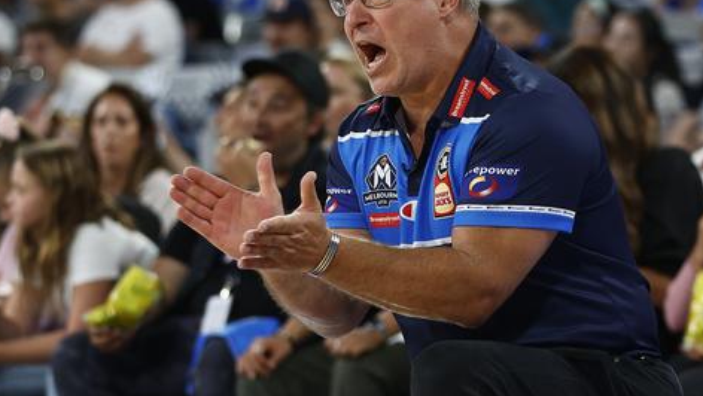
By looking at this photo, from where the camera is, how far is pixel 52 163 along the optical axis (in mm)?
13143

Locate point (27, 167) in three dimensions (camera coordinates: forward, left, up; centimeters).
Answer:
(1311, 124, 12)

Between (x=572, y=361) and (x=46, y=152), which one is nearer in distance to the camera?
(x=572, y=361)

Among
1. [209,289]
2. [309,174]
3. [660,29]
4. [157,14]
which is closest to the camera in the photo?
[309,174]

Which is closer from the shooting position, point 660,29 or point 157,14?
point 660,29

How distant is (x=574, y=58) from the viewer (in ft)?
38.9

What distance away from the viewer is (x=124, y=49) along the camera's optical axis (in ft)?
70.8

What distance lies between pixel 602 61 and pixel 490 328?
4232 mm

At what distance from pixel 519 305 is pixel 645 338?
0.43m

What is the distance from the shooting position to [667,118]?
52.7 ft

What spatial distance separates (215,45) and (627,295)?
15.9 m

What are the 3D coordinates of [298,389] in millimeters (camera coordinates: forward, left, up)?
(11849, 184, -665)

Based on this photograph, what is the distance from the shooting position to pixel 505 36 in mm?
16600

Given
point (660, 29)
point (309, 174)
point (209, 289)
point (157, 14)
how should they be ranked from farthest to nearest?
point (157, 14), point (660, 29), point (209, 289), point (309, 174)

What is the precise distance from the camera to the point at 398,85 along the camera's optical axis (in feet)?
25.6

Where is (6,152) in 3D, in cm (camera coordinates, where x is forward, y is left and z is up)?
(1488, 150, 20)

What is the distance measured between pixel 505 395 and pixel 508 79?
0.89 meters

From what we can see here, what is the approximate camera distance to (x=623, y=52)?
16205 millimetres

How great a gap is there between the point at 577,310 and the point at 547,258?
5.3 inches

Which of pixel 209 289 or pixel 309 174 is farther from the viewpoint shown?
pixel 209 289

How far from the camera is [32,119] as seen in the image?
18701 millimetres

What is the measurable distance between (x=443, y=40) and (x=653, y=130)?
4.03 metres

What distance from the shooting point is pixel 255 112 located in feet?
41.2
